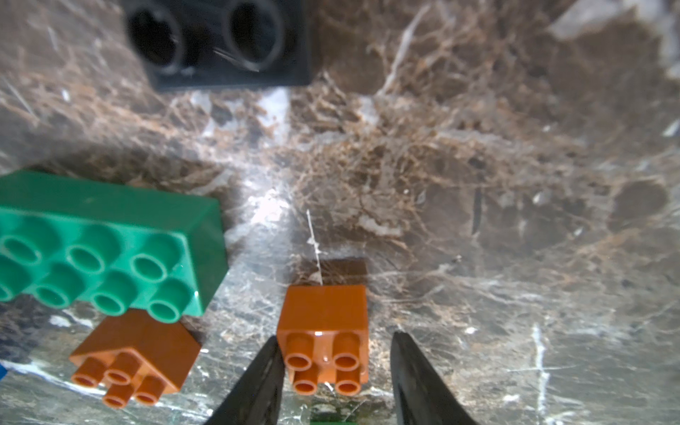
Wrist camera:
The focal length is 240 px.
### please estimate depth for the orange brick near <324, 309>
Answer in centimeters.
8.9 centimeters

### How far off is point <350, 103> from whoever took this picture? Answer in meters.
0.064 meters

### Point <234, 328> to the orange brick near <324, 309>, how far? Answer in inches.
2.1 inches

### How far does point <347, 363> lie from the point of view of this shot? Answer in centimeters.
8.5 centimeters

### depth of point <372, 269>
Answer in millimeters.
92 millimeters

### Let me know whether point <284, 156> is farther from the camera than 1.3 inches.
yes

